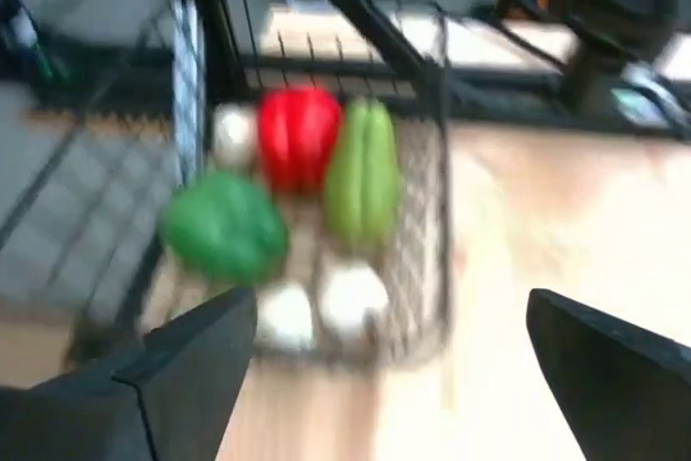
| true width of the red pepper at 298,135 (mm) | 60 |
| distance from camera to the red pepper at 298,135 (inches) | 12.3 |
